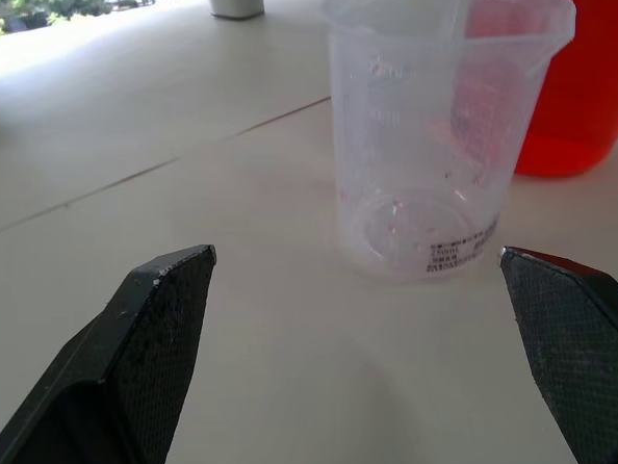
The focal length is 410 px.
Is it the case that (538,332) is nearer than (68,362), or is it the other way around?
(68,362)

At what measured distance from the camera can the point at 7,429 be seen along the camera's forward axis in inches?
2.15

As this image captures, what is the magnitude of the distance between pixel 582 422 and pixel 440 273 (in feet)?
0.321

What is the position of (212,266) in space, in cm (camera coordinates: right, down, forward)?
(-2.3, 0.9, 10.1)

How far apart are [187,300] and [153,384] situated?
19 millimetres

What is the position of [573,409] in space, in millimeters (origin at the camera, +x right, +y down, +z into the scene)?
(47, 31, 71)

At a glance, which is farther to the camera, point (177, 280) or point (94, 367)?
point (177, 280)

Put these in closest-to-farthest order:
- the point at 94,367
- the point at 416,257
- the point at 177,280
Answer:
the point at 94,367 < the point at 177,280 < the point at 416,257

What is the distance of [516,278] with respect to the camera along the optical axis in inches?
3.63

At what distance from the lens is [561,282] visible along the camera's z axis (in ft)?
0.246

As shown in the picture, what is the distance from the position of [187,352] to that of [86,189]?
0.677 ft

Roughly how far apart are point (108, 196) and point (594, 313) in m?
0.243

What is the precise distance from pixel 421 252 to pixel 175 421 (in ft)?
0.354

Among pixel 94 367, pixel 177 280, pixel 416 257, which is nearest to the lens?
pixel 94 367

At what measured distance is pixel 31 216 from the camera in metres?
0.234

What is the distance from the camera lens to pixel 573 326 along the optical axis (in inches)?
2.79

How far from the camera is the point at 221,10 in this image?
52.3 centimetres

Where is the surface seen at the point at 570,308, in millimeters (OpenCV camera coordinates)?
(47, 14, 72)

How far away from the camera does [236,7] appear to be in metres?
0.512

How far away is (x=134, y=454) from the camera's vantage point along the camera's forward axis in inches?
2.47

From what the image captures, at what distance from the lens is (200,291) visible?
0.092 m
